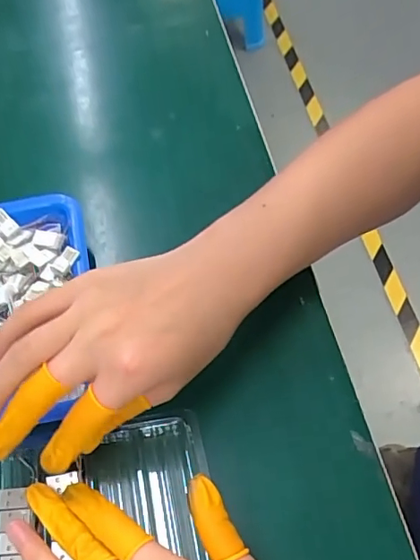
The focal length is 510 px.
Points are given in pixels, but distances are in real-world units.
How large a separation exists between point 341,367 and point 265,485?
89 millimetres

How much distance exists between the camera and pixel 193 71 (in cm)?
50.9

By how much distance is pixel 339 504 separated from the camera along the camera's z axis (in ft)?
0.87

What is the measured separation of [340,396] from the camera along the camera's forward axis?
30.3cm

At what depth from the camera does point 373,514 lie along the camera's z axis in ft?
0.86

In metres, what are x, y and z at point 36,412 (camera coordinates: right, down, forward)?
(-0.084, 0.064, 0.231)

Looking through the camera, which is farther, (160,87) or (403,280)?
(403,280)

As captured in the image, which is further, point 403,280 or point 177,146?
point 403,280

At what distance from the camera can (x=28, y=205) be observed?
0.37 meters

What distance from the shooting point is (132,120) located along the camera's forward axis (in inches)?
17.62

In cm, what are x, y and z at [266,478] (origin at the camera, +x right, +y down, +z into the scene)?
(3.2, 11.2, 27.0)

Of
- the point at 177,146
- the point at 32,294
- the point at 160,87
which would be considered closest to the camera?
the point at 32,294

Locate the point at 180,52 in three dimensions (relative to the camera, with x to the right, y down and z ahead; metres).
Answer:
(-0.031, -0.198, 0.528)

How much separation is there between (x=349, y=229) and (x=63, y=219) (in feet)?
0.62

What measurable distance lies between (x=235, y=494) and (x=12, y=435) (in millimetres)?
123

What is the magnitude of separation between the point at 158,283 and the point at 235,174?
0.702 feet

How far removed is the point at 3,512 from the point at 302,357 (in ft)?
0.65

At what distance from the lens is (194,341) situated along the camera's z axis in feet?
0.83

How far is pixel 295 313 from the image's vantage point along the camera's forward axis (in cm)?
34.1

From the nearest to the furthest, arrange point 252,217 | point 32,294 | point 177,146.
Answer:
point 252,217
point 32,294
point 177,146

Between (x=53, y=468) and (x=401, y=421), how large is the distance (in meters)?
0.97

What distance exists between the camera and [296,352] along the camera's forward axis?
12.63 inches

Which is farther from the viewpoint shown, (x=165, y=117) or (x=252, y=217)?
(x=165, y=117)
